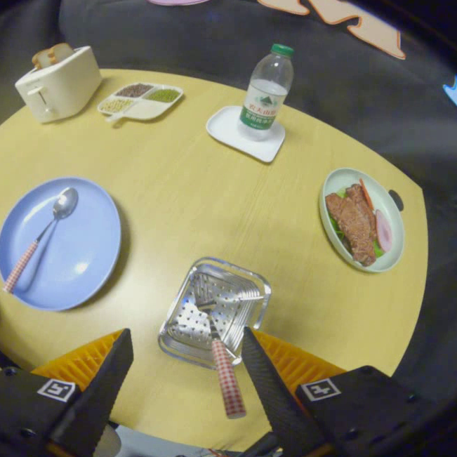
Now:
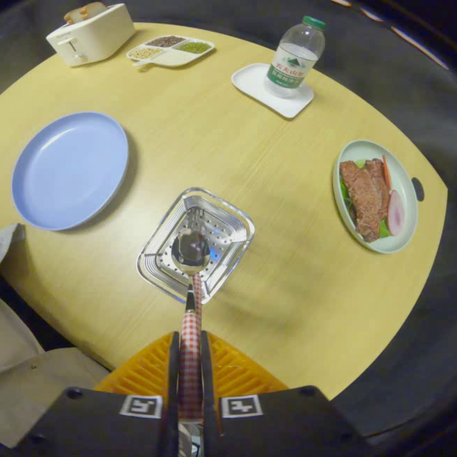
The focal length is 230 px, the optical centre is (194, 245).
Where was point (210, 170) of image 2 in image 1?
[204, 230]
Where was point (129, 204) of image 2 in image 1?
[129, 276]
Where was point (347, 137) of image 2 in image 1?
[324, 170]
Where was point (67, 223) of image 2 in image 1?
[67, 304]
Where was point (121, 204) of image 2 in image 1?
[120, 277]
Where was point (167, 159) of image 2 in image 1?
[159, 224]
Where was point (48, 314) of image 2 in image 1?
hidden
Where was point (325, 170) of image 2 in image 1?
[312, 210]
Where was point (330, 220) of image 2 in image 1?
[327, 257]
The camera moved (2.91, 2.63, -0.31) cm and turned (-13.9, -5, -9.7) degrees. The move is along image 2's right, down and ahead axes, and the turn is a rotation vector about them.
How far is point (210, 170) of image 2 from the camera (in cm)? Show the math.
Match in image 1: (204, 230)
Lens distortion: too large to triangulate
Depth by eye ≈ 30.5 cm
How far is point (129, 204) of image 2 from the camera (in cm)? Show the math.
Match in image 1: (129, 276)
Lens distortion: too large to triangulate
Depth by eye ≈ 30.6 cm
